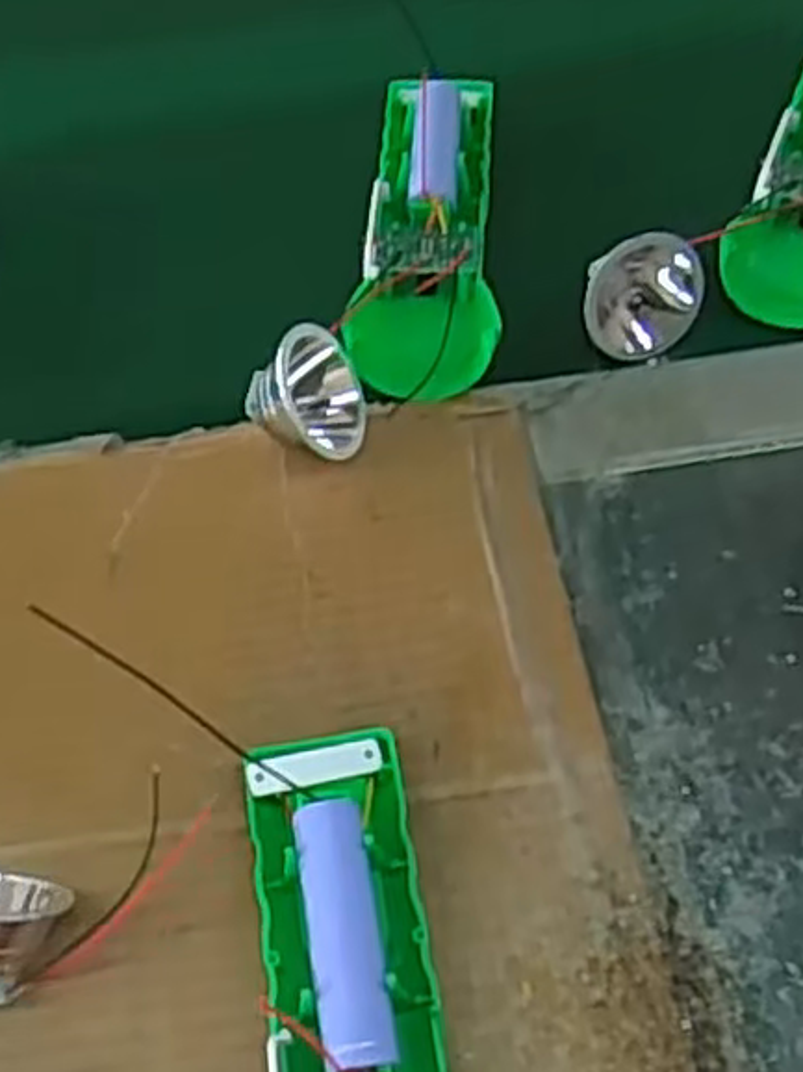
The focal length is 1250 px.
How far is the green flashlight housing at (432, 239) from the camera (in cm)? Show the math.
Opposite edges: (424, 78), (424, 403)
True size ≈ 11.7 cm
Size in pixels = 403 − 78 = 325 px
Distance = focal length × true size / size in pixels = 1250 × 11.7 / 325 = 45.0 cm
